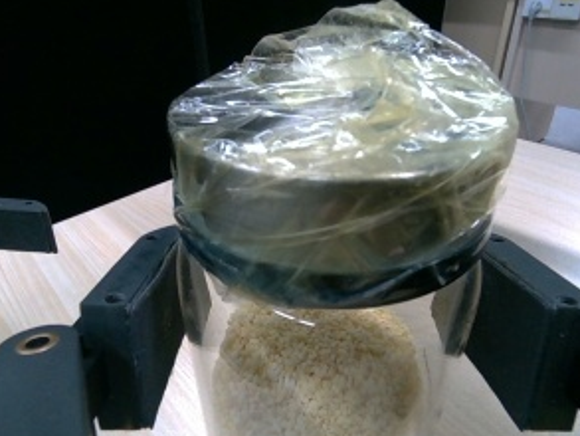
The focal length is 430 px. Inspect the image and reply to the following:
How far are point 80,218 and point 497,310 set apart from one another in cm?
38.3

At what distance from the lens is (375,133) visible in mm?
44

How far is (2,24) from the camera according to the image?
36.40 inches

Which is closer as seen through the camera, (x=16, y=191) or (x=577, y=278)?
(x=577, y=278)

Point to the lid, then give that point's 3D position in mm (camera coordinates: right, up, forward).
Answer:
(343, 173), at (5, 4, 41)

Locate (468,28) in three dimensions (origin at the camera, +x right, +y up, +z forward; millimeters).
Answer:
(661, 703, 1615)

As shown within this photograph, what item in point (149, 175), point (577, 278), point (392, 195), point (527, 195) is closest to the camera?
point (392, 195)

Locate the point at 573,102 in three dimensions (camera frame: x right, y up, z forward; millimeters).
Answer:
(956, 392, 1471)

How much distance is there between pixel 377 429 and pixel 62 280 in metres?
0.306

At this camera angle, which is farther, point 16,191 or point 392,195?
point 16,191

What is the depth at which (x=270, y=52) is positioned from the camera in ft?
0.204

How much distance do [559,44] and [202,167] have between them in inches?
68.70

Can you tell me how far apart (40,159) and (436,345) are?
1.252 meters

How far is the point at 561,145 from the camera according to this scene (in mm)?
2000

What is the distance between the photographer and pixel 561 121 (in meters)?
2.235

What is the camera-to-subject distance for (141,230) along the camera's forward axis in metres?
0.367

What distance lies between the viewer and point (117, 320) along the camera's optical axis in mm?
65

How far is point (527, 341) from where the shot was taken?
7.3cm
